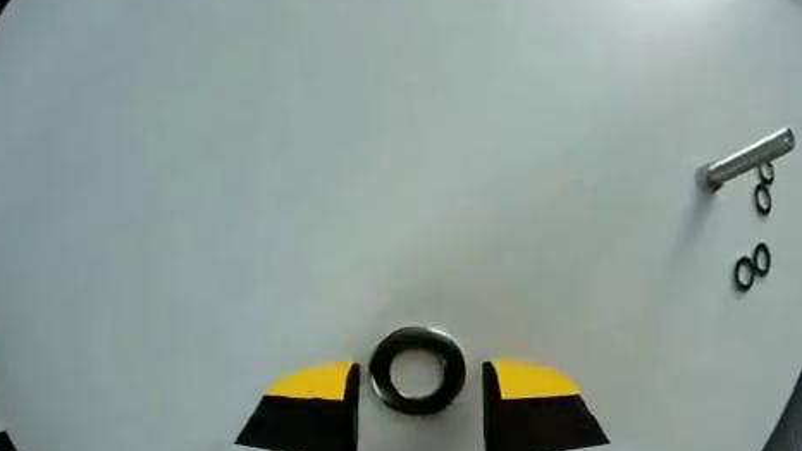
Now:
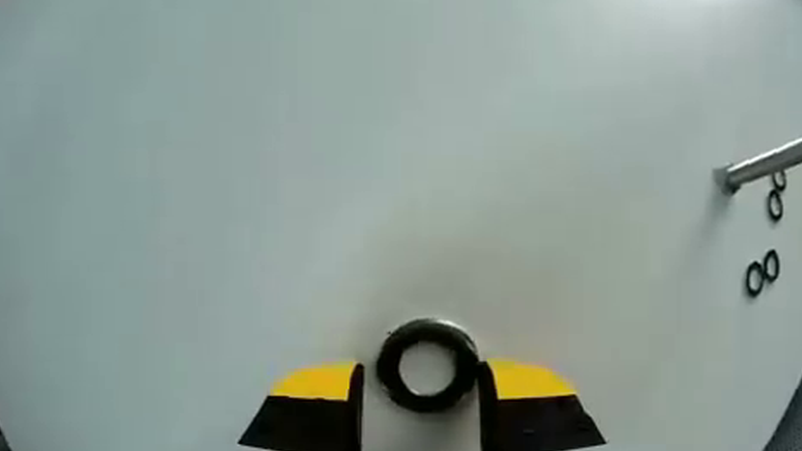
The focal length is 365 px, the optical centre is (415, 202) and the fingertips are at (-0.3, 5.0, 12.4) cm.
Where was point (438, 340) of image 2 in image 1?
[427, 346]
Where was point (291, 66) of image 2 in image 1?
[286, 90]
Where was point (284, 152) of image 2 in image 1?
[281, 173]
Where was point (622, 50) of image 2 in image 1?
[602, 58]
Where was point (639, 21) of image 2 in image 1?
[620, 26]
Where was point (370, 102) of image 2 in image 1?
[360, 124]
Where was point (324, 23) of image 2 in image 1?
[317, 47]
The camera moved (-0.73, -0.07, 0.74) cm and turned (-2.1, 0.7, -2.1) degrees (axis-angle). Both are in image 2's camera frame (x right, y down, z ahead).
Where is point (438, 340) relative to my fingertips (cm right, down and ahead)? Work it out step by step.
Same point in image 1: (427, 346)
Lens distortion: small
Without the rotation = (427, 346) rotated by (2.1, -0.7, 2.1) degrees = (417, 331)
Shift in x = 417 - 438 = -21 px
Pixels from centre = 417 - 415 = 2 px
Depth = (focal length * move right - pixels from centre * move ahead) / shift = (365 * (-0.73) - 2 * 0.74) / (-21) = (-266.45 - 1.48) / (-21) = -267.93 / (-21) = 12.8 cm
Right of the camera ≈ 0.8 cm
Down from the camera ≈ 5.0 cm
From the fingertips = (right, down, depth) - fingertips = (0.8, 5.0, 12.8) - (-0.3, 5.0, 12.4) = (1.1, 0.0, 0.4) cm
Would closing now pinch that exact spot? yes
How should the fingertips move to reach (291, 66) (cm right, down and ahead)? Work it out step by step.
Same point in image 1: (286, 90)
Lens distortion: too large to triangulate
Depth by eye ≈ 14.3 cm
Right of the camera ≈ -5.3 cm
Down from the camera ≈ -5.9 cm
From the fingertips = (right, down, depth) - fingertips = (-5.3, -5.9, 14.3) - (-0.3, 5.0, 12.4) = (-5.0, -10.9, 1.9) cm
Would closing now pinch that exact spot? no
